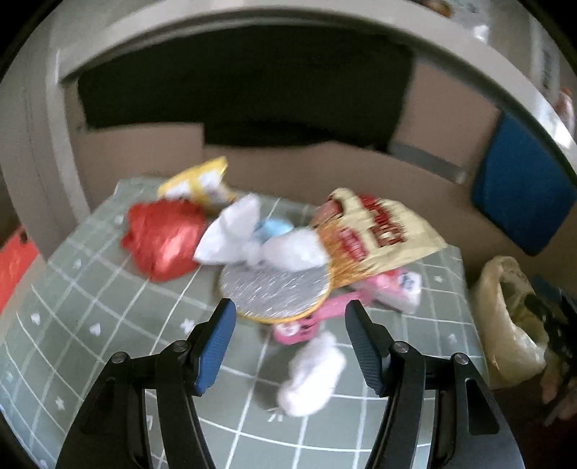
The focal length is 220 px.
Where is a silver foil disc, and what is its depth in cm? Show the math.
Location: (273, 288)
Opposite edges: (221, 293), (329, 293)
Span in pixels = 329 − 221 = 108 px
Actual span ≈ 9.6 cm
Depth = focal length × actual span ÷ span in pixels = 220 × 9.6 ÷ 108 = 19.6 cm
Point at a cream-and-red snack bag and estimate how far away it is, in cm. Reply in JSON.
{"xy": [379, 237], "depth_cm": 23.0}
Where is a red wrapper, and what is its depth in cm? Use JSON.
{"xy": [162, 241], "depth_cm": 18.3}
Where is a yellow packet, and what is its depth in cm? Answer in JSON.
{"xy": [198, 180], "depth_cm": 20.0}
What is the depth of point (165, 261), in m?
0.18
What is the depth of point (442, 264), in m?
0.29
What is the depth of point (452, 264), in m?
0.29
